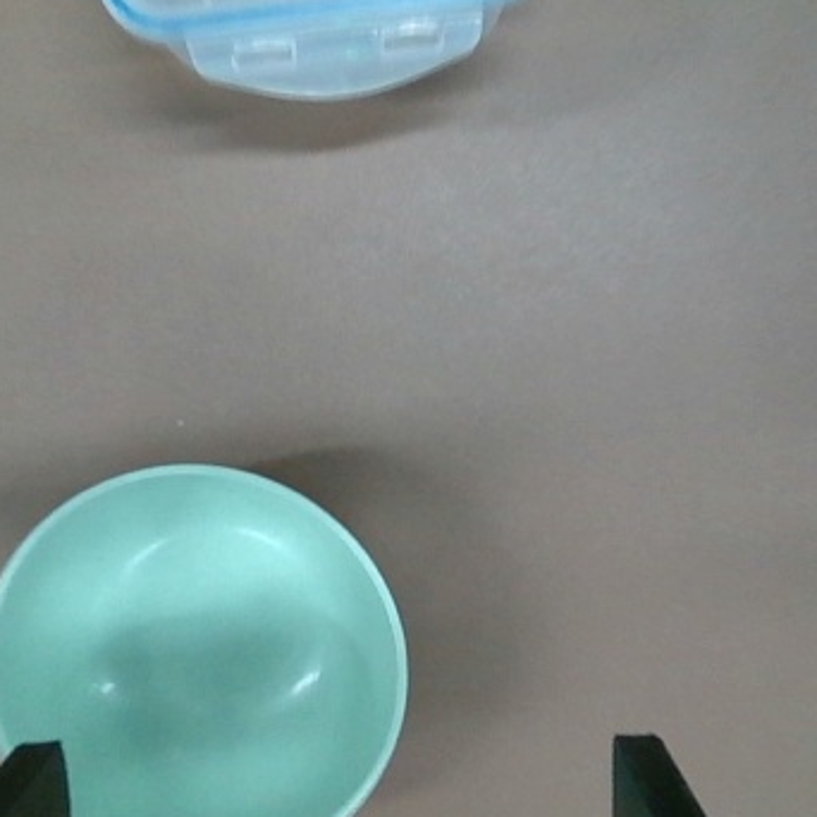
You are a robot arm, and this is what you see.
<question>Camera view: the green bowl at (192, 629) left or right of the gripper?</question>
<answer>left</answer>
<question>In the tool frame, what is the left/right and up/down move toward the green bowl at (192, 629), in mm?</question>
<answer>61 millimetres left, 32 millimetres down</answer>
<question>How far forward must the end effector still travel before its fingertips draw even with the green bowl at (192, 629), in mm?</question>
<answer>approximately 158 millimetres</answer>
